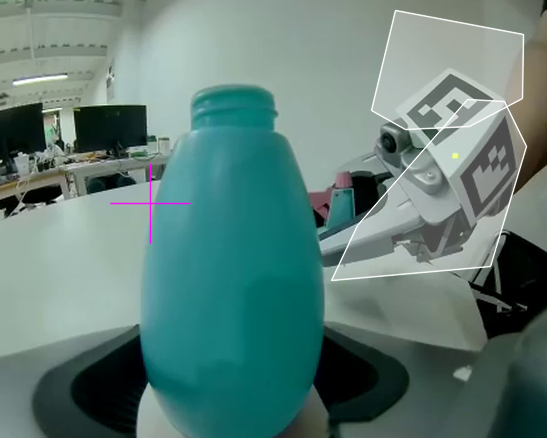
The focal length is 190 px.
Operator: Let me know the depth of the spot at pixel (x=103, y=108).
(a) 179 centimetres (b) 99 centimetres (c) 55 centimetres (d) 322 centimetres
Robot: (b)
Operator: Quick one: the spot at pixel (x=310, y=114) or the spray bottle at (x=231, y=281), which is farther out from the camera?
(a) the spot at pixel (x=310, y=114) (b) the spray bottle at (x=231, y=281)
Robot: (a)
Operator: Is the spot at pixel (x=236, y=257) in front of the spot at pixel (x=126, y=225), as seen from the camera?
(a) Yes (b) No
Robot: (a)
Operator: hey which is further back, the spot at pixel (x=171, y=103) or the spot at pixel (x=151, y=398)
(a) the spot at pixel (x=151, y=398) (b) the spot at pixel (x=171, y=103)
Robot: (b)
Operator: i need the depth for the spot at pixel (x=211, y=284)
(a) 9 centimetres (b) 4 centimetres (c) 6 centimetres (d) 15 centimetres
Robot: (c)
